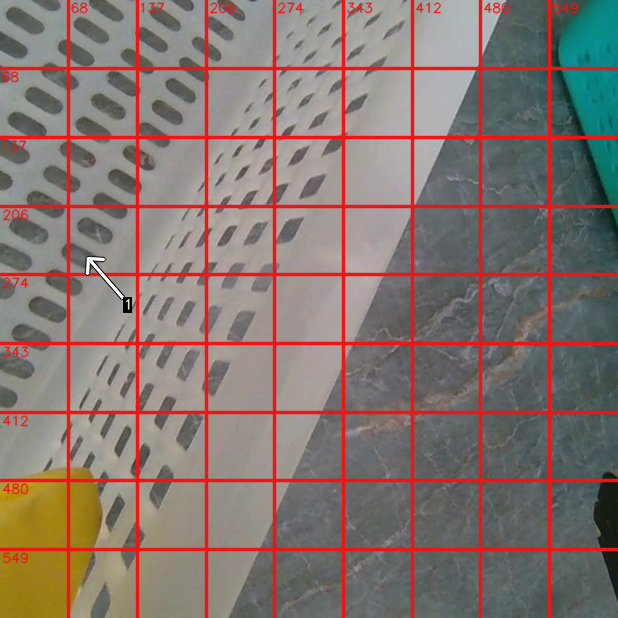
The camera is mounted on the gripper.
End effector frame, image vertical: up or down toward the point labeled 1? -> up
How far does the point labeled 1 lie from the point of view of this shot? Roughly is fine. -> 16 cm
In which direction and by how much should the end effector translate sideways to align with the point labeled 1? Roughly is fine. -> 8 cm left
